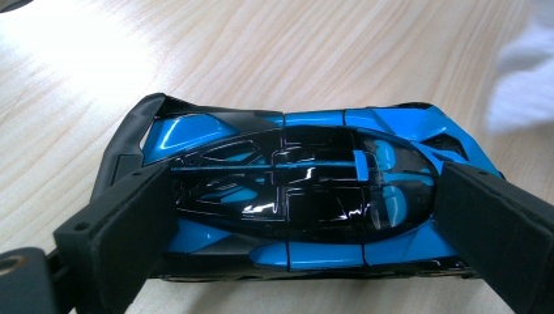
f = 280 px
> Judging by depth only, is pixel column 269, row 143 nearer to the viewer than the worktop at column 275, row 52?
yes
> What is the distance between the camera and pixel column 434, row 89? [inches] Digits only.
6.1
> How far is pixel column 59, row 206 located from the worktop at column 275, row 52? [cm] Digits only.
13.5
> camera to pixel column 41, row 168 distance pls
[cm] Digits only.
13.5
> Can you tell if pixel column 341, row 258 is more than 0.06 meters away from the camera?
yes
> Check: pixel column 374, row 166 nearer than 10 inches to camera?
yes
